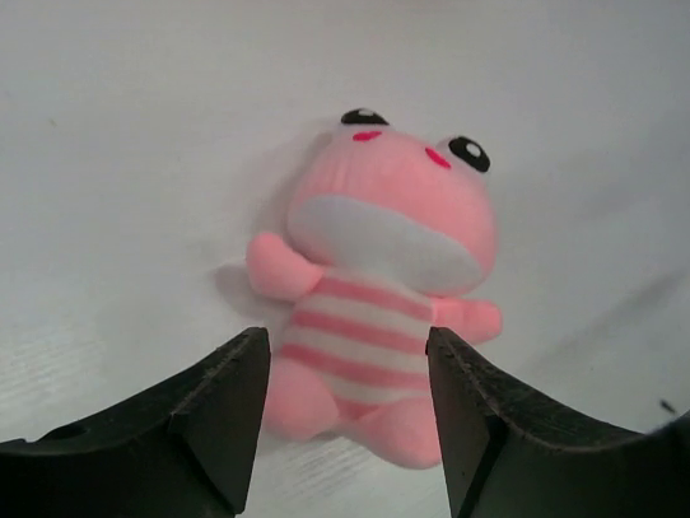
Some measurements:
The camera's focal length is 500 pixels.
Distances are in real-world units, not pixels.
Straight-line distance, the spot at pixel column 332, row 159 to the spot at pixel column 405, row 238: 2.2 inches.
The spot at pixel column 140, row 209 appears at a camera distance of 10.6 inches.
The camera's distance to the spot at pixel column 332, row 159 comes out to 10.1 inches.
